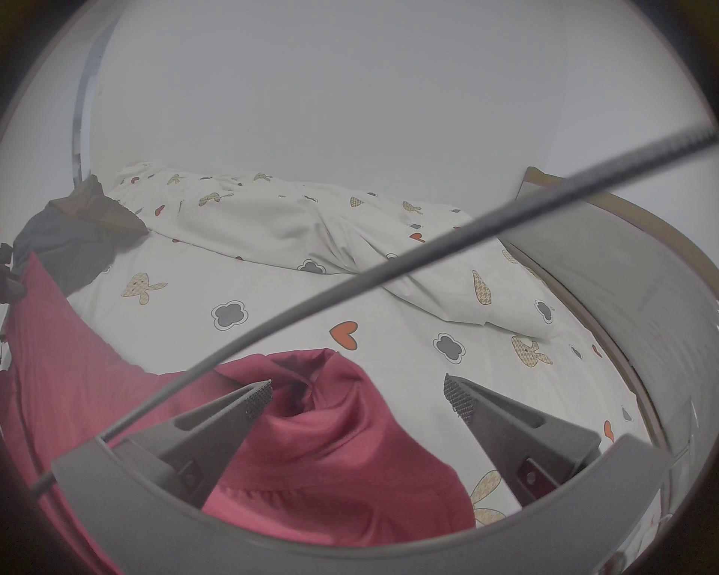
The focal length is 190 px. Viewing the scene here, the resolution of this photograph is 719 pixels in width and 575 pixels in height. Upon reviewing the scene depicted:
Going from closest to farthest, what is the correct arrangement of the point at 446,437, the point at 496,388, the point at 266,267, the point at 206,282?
the point at 446,437, the point at 496,388, the point at 206,282, the point at 266,267

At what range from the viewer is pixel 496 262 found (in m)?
0.347

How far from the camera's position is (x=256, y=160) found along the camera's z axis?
0.657m

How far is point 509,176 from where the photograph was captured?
0.691m

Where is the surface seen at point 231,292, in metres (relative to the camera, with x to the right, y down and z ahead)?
(-0.178, 0.007, 0.242)

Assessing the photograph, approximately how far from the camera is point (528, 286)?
29.1cm

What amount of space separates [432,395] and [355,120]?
2.804 feet

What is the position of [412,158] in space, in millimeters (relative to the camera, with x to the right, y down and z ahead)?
(217, -519, 673)

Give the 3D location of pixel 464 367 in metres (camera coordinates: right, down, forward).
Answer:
(0.129, 0.096, 0.209)

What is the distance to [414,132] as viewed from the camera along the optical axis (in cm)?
61.7

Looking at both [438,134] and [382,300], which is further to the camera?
[438,134]

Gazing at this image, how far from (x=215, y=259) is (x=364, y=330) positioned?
0.289 meters

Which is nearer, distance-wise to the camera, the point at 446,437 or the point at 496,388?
the point at 446,437

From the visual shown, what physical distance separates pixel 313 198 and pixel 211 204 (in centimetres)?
28.2

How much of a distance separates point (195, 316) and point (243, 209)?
233 mm

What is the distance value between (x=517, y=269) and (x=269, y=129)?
0.941m

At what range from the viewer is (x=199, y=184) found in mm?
440

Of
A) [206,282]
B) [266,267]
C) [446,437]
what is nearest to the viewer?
[446,437]

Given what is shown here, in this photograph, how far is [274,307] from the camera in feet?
0.779

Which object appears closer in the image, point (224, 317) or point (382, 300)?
point (224, 317)

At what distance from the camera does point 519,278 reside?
311 millimetres

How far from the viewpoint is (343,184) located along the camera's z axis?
2.389 feet

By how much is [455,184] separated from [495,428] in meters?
0.923
